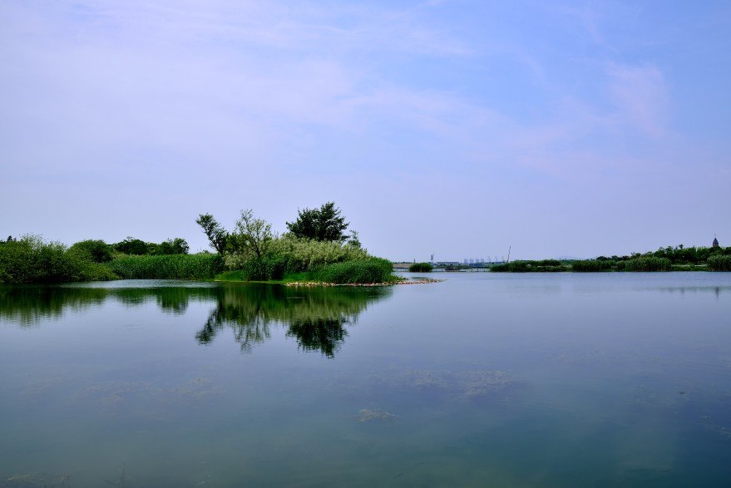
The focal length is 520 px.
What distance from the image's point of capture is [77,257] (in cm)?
5100

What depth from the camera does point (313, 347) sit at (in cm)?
1191

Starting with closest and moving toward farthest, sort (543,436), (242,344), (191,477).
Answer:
1. (191,477)
2. (543,436)
3. (242,344)

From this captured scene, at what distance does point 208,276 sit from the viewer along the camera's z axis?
5422 cm

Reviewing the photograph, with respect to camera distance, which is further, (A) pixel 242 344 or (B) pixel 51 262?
(B) pixel 51 262

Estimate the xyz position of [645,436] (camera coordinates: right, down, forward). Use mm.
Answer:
(3348, 2305, 6172)

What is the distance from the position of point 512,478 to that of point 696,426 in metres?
3.08

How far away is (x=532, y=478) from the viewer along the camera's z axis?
5105 millimetres

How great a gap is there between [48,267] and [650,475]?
173 ft

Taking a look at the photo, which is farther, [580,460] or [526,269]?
[526,269]

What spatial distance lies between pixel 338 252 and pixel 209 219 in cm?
2732

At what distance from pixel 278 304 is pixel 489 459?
17.8m

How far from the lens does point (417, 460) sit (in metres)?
5.46

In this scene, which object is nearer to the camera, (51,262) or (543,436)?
(543,436)

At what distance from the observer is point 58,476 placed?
16.8ft

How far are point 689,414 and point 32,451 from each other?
8.17 meters

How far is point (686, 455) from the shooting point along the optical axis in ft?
18.4

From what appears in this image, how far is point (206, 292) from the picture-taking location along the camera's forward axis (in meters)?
31.9

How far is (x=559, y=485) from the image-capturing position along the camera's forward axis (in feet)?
16.3

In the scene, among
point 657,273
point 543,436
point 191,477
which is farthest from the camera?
point 657,273

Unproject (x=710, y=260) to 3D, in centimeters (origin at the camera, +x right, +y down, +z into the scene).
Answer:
(4246, 205, 6356)

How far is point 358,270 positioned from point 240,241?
1488 centimetres

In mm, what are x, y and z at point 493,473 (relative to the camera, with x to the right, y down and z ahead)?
(1287, 2306, 5191)
